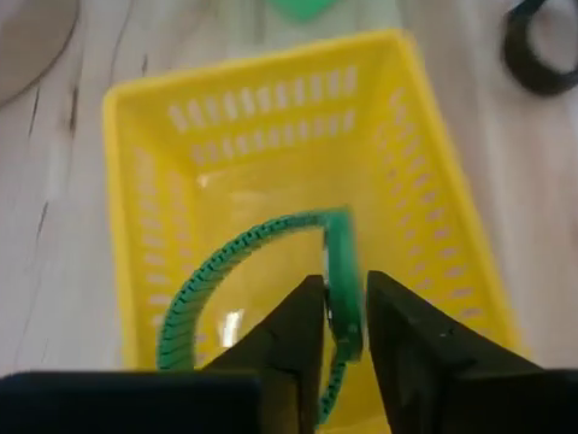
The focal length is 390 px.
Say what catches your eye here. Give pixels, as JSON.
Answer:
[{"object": "green ring", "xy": [213, 271]}]

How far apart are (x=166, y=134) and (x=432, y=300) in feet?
0.402

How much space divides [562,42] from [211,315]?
0.230 metres

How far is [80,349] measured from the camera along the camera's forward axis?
17.3 cm

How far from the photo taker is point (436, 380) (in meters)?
0.059

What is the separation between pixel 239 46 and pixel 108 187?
0.122 m

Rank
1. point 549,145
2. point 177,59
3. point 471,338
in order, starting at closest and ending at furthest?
point 471,338 < point 549,145 < point 177,59

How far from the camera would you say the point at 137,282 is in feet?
0.422

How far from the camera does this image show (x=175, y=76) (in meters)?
0.142

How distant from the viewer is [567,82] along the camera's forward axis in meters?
0.179

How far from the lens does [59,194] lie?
196 millimetres

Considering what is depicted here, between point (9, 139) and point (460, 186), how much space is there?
0.717ft

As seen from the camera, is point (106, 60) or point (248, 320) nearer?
point (248, 320)

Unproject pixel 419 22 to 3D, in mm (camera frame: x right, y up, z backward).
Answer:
(73, 108, -212)

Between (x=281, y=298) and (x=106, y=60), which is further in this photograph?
(x=106, y=60)

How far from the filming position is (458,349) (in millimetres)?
62

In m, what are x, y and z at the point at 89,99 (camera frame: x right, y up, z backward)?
(-0.105, 0.062, -0.212)

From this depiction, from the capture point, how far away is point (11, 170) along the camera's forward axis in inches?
7.96
